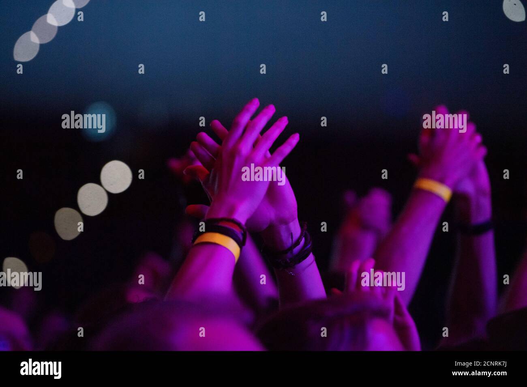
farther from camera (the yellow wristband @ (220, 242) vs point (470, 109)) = point (470, 109)
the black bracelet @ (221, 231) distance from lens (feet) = 3.9
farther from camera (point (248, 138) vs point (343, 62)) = point (343, 62)
